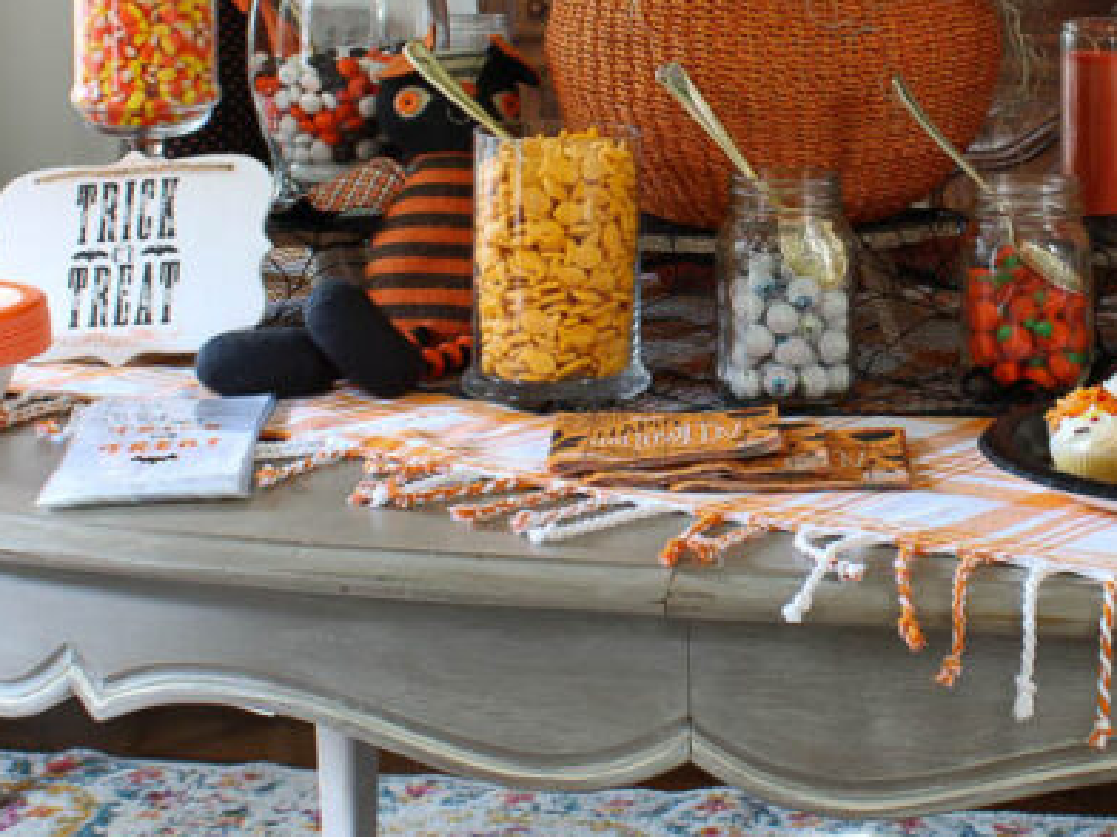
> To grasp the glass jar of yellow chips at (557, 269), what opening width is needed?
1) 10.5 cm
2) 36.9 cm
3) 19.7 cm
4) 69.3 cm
1)
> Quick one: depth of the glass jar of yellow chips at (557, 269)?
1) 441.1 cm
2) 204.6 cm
2)
